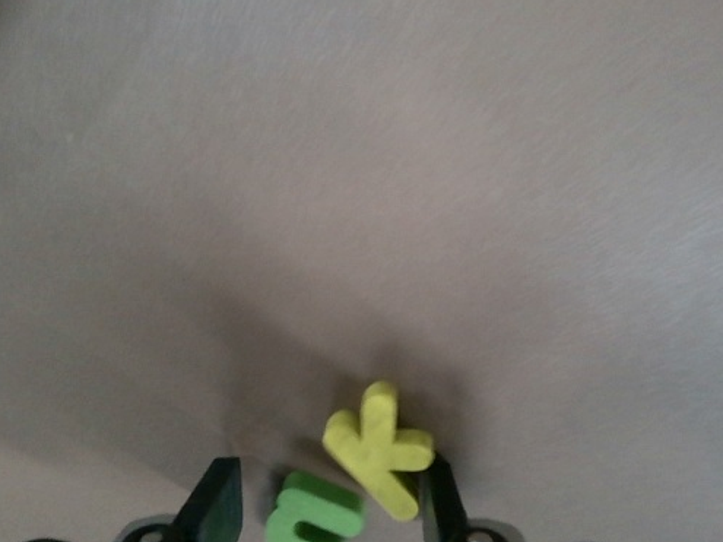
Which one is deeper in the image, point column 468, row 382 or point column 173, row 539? point column 468, row 382
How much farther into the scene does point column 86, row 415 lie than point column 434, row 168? 0.9 inches
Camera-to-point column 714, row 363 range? 5.5 inches
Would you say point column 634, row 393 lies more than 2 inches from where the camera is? yes
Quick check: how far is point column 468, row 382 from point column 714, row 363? 2.4 inches
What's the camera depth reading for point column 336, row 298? 5.7 inches
